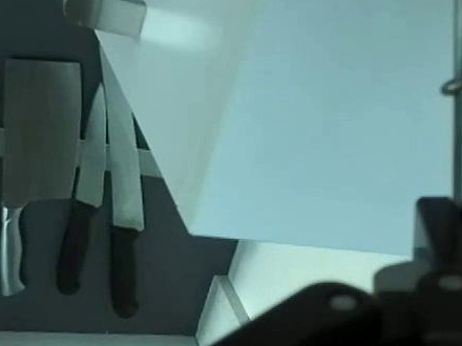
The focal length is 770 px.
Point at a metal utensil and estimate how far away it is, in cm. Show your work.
Position in the image: (41, 84)
Edges: (3, 177), (73, 179)
Apparent size = √((73 - 3)² + (179 - 177)²) = 70 px
Real size ≈ 7.5 cm
Depth = focal length · real size / apparent size = 770 · 7.5 / 70 = 82.5 cm
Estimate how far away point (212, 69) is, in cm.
26.5
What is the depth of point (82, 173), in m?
0.897
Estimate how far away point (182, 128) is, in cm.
28.9
